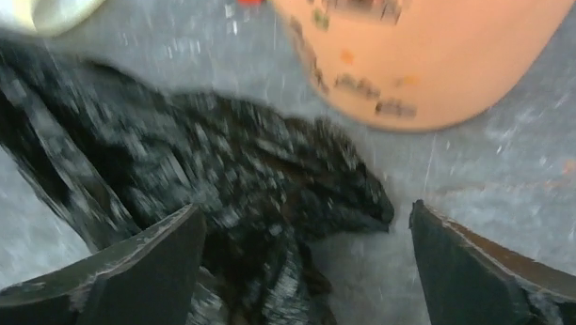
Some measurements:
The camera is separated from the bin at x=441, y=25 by 8 inches.
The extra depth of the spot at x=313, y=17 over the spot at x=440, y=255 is 4 inches.
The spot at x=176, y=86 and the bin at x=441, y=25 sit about 11 inches from each other.
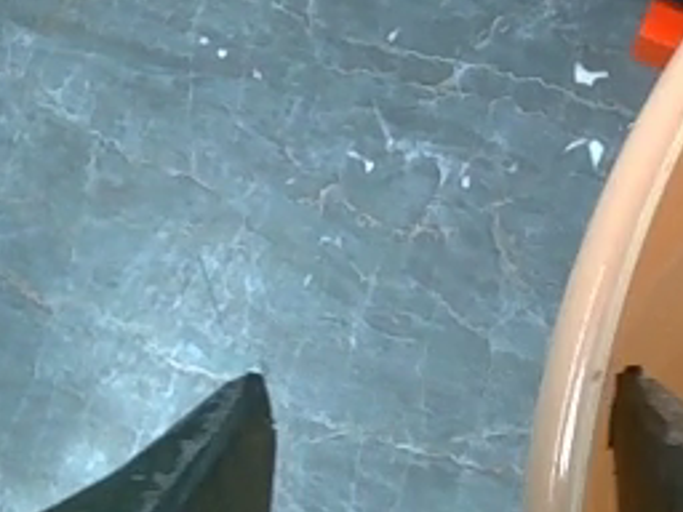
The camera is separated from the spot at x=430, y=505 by 14 inches.
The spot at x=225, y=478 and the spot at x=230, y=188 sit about 10 inches from each other.
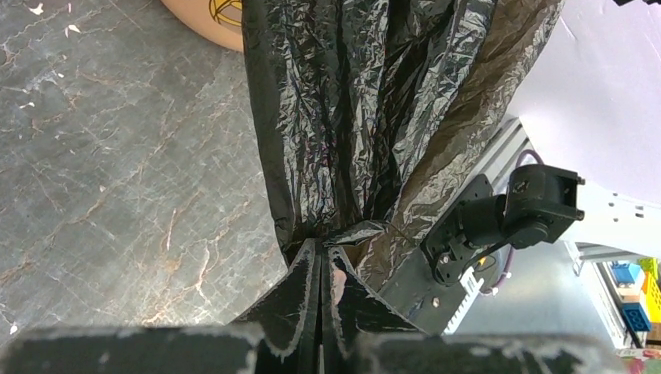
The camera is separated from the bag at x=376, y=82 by 6 inches.
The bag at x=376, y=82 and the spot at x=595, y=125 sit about 28 inches from each other.
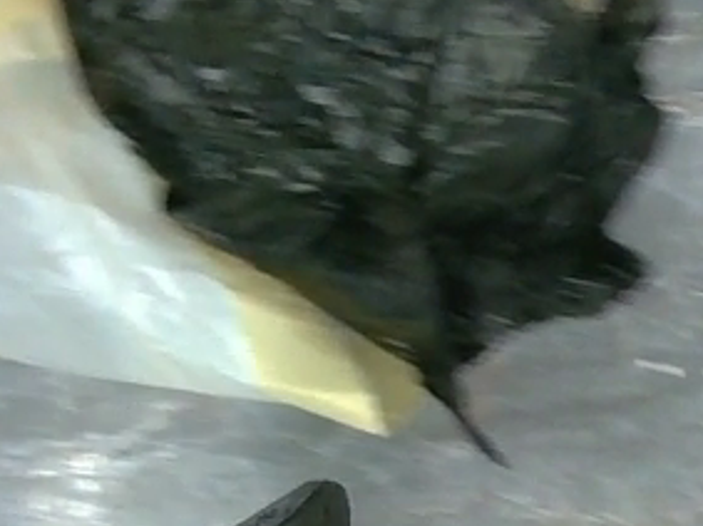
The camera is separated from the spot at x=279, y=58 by 10 inches.
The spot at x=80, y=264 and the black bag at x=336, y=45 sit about 3 inches from each other.
